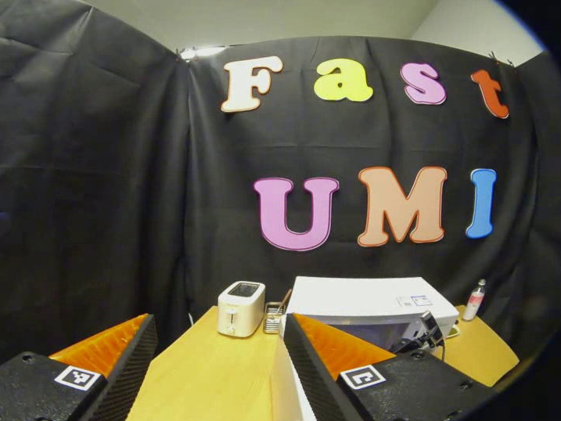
Question: Does the camera see the white microwave at a greater distance than the spot at [260, 212]? (Y/N)
If something is missing from the image, reply 'n/a'.
Answer: N.

Question: Is there a white toaster in view? (Y/N)
Answer: Y.

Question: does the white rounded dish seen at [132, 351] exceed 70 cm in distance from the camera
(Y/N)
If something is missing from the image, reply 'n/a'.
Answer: n/a

Question: So how far away from us is the wooden table seen at [206, 388] in this picture? If something is missing from the image, reply 'n/a'.
Answer: From the lens, the wooden table seen at [206, 388] is about 43.1 cm away.

